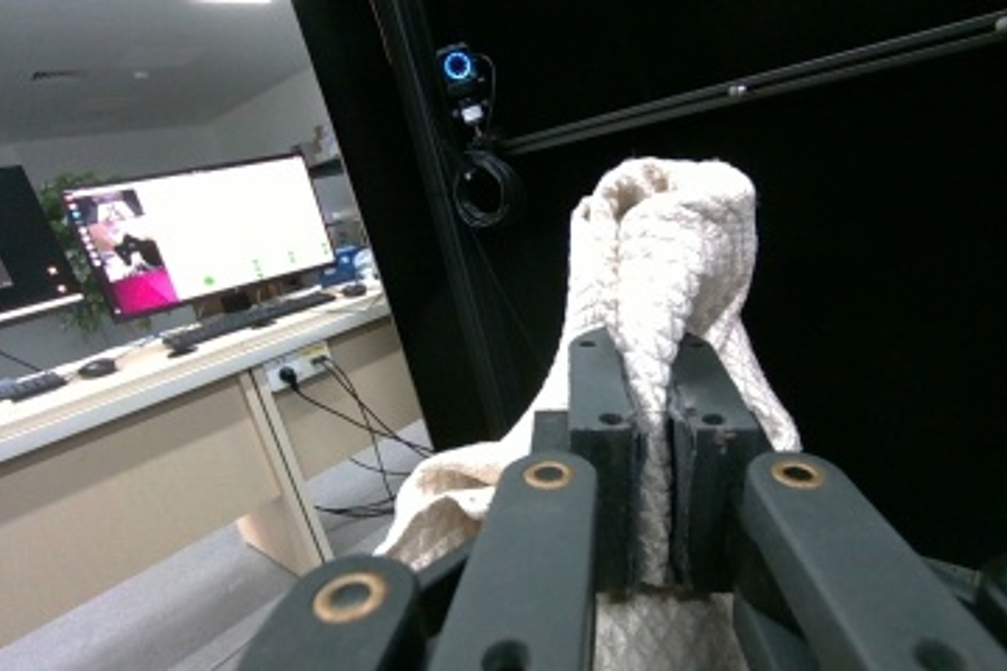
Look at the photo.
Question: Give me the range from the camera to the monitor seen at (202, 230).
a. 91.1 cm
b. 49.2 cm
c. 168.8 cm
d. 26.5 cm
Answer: c

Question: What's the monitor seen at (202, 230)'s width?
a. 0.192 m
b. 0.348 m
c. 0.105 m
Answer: b

